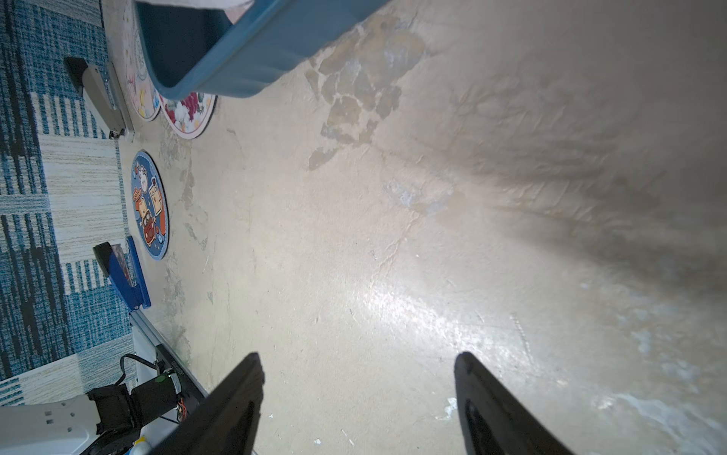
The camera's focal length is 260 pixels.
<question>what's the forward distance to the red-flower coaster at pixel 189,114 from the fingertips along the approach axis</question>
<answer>Still 0.287m.</answer>
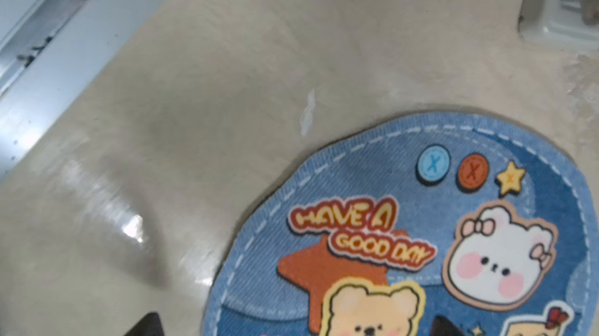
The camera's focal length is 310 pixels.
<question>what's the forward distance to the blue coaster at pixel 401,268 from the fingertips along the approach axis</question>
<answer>Still 0.028m.</answer>
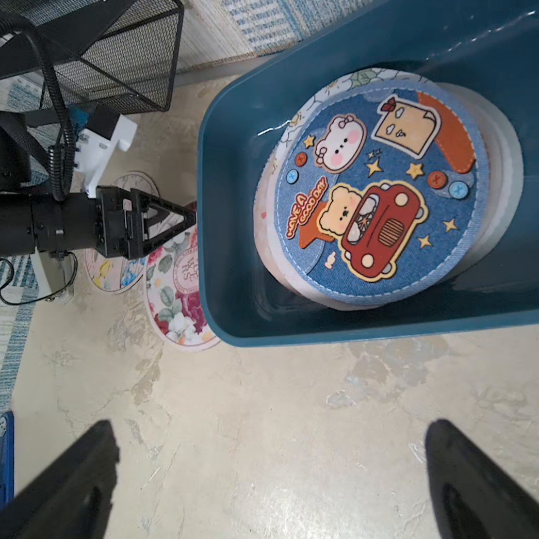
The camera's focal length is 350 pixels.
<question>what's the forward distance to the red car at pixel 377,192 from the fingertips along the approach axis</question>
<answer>Still 0.219m.</answer>
